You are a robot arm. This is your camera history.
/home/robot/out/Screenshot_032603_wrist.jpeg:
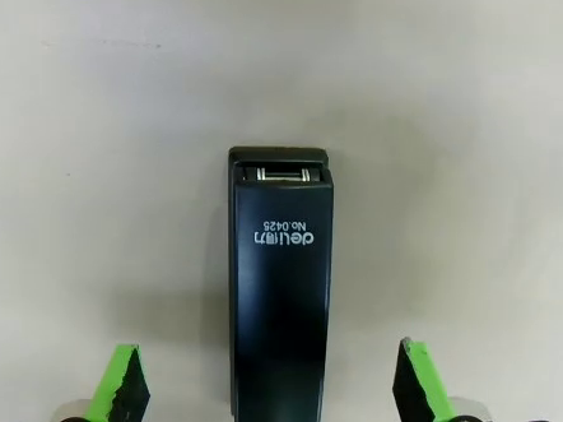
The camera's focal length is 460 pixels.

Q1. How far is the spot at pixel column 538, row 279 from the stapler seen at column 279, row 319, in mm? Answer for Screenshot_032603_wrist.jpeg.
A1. approx. 129 millimetres

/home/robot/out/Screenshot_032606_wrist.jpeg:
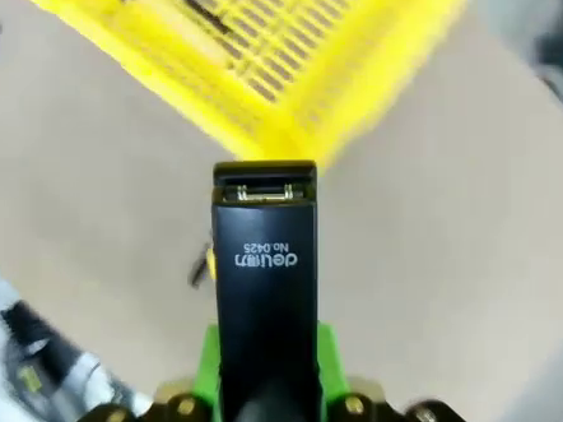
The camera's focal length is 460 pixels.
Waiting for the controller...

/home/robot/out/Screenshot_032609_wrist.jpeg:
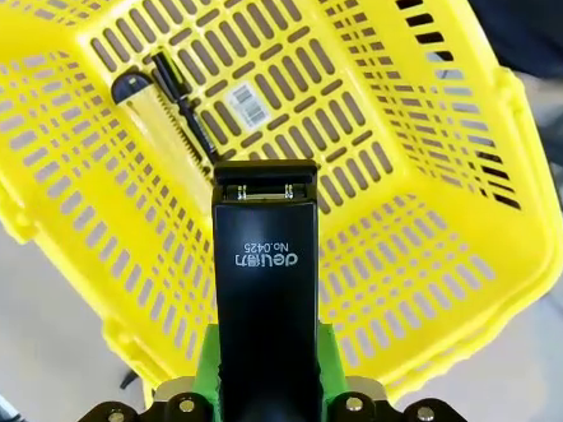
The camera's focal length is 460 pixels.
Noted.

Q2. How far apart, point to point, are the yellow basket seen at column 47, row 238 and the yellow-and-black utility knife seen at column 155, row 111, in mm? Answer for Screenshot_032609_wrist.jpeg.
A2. approx. 171 millimetres

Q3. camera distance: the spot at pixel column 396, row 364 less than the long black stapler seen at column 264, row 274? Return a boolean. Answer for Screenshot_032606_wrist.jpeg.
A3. false

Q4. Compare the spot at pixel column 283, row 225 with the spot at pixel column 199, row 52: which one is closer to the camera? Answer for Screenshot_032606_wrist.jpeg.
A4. the spot at pixel column 283, row 225

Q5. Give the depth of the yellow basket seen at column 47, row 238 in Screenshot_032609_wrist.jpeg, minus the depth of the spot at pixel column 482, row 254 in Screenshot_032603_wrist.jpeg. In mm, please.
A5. 41 millimetres

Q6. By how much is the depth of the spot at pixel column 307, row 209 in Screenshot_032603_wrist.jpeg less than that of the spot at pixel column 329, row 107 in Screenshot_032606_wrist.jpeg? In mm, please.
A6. 213 millimetres

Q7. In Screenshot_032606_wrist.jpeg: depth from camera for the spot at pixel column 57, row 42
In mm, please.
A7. approx. 448 millimetres

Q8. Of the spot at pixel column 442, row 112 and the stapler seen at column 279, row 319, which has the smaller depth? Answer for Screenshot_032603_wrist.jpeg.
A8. the stapler seen at column 279, row 319

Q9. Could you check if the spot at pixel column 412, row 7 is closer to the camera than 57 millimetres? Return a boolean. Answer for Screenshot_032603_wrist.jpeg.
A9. false

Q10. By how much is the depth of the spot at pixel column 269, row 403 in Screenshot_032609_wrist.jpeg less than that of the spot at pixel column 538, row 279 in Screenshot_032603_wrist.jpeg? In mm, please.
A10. 69 millimetres

